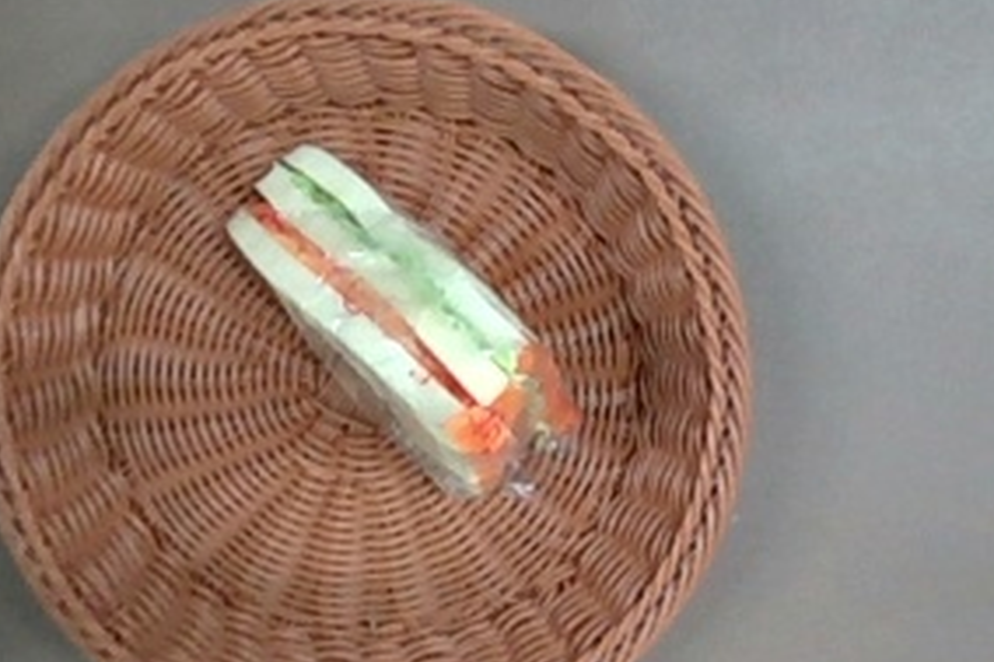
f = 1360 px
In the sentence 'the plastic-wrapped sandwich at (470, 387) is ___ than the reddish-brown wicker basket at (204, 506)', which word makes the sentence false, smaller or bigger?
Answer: bigger
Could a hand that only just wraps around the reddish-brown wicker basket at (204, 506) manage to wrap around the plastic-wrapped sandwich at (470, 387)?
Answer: yes
